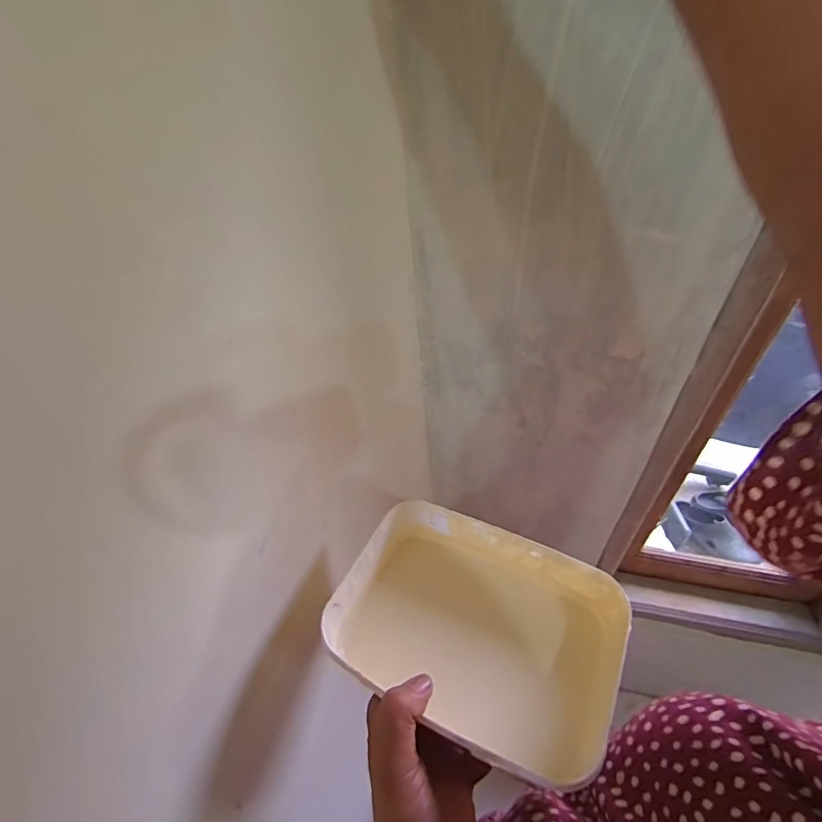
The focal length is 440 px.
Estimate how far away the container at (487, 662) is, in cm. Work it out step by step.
Edge pixels: (331, 596), (611, 727)
Actual span ≈ 23.7 cm
Span in pixels = √((611 − 331)² + (727 − 596)²) = 309 px
Depth = focal length × actual span / span in pixels = 440 × 23.7 / 309 = 33.7 cm
